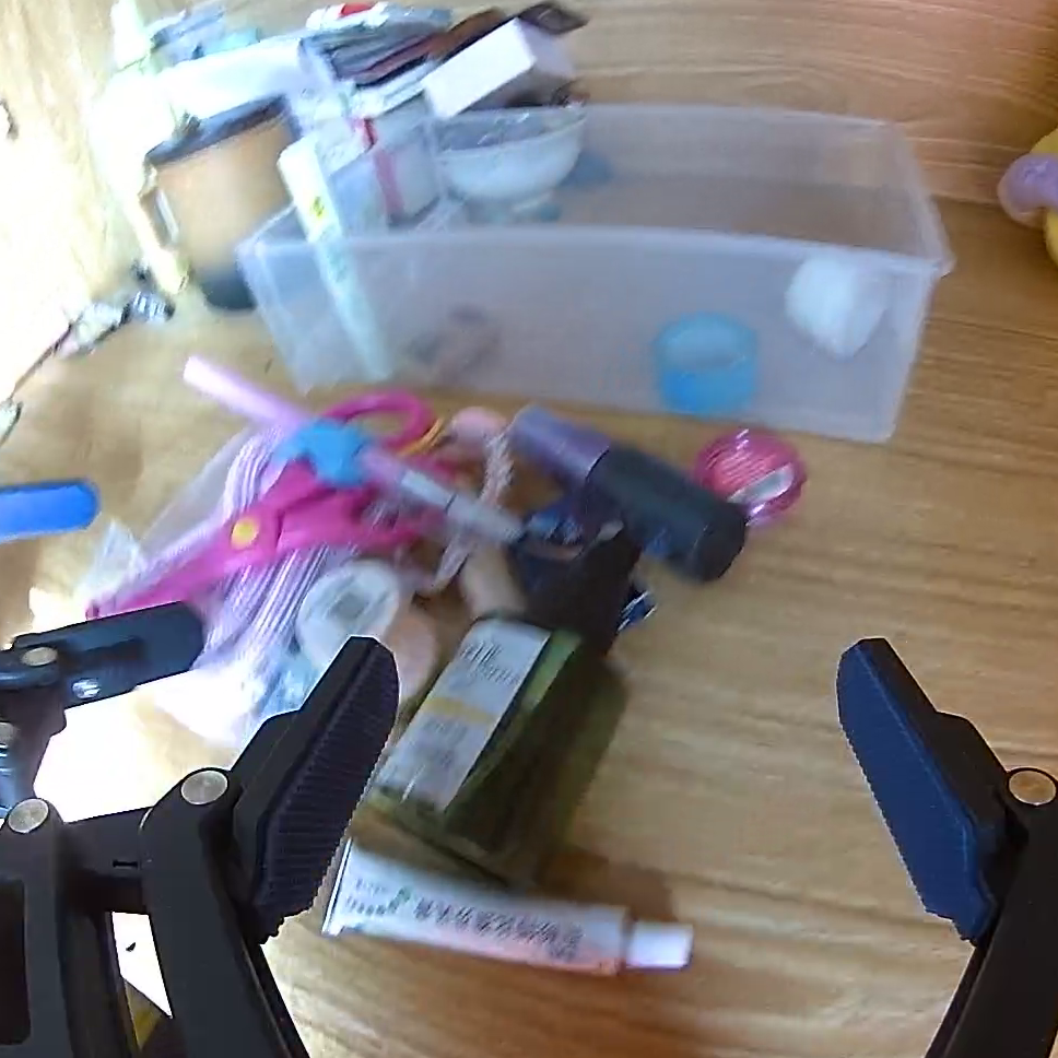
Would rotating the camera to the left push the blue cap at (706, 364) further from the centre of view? yes
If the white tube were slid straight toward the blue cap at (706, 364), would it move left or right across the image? right
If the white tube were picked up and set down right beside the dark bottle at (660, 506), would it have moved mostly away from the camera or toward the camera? away from the camera
